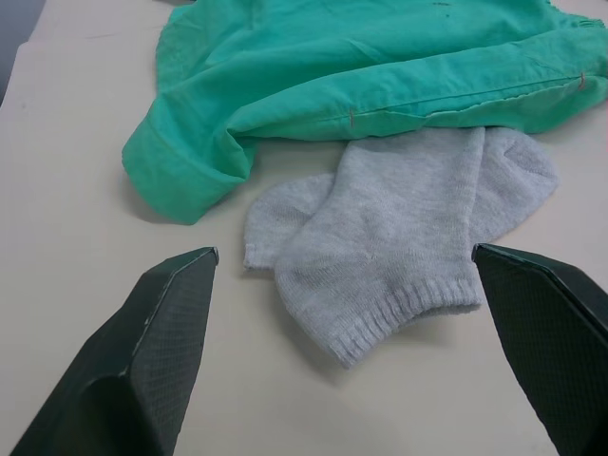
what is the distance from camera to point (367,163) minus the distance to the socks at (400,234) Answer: Subtracting the depth of the socks at (400,234) from that of point (367,163) gives 34 mm.
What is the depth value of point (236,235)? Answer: The picture puts point (236,235) at a depth of 207 mm.
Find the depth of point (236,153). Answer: Point (236,153) is at a depth of 213 mm.
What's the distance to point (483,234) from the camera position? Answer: The camera depth at point (483,234) is 191 mm.
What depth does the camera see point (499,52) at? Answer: The distance from the camera to point (499,52) is 225 mm.
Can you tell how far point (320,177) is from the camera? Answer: From the viewpoint of this photo, point (320,177) is 224 mm away.
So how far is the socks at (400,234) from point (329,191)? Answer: A string stretched from the socks at (400,234) to point (329,191) would measure 51 mm.
